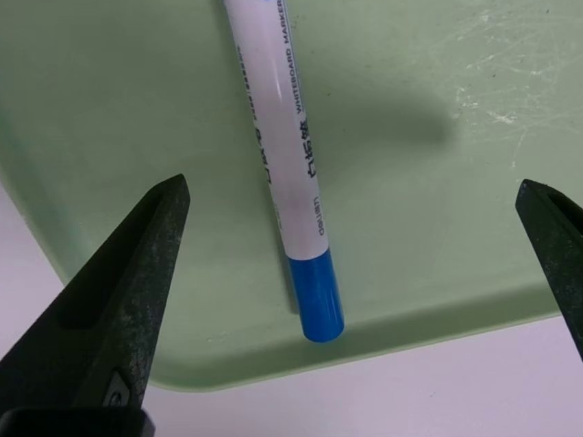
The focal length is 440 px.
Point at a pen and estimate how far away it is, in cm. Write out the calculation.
Pixel: (287, 131)
Opposite edges: (261, 152), (310, 141)
Apparent size = √((310 − 261)² + (152 − 141)²) = 50 px
True size ≈ 1.5 cm
Distance = focal length × true size / apparent size = 440 × 1.5 / 50 = 13.2 cm
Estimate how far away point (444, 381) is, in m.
0.205
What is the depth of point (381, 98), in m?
0.143
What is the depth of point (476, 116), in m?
0.148
